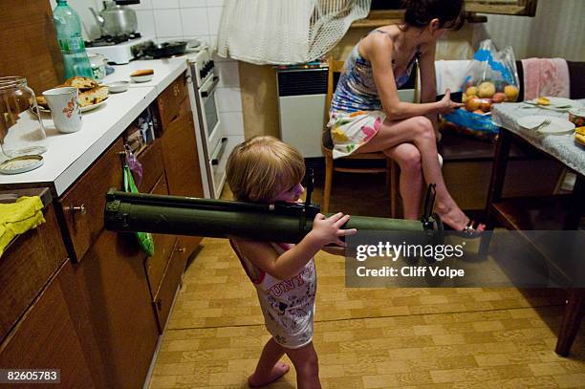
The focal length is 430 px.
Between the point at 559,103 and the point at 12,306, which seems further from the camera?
the point at 559,103

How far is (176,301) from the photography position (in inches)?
71.6

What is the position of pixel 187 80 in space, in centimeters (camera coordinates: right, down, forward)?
(-49, -53, 202)

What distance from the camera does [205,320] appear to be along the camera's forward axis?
171 cm

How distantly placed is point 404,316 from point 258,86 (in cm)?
168

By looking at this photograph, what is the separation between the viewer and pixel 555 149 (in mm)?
1398

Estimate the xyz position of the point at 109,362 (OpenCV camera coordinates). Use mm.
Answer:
(-464, 427, 1087)

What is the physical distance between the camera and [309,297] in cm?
111

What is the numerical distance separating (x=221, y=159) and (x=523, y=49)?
1.94 meters

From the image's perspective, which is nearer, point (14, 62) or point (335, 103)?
point (14, 62)

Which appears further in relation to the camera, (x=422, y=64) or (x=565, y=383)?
(x=422, y=64)

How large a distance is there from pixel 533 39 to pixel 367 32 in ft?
3.22

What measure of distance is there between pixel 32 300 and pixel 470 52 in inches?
103

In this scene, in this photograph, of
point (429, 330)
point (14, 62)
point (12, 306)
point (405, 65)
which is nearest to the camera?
point (12, 306)

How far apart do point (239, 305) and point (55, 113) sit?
1041 mm

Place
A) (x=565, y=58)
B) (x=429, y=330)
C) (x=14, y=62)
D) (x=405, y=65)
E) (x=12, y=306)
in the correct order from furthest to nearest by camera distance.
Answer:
(x=565, y=58) → (x=405, y=65) → (x=429, y=330) → (x=14, y=62) → (x=12, y=306)

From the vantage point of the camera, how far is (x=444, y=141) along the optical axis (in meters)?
2.19

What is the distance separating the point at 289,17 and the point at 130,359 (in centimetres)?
190

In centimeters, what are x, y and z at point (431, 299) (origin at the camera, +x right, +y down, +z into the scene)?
(58, 44, 179)

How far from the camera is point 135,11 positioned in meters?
2.46

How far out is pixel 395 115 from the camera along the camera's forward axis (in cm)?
185

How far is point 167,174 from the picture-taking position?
5.48ft

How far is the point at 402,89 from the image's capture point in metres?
2.42
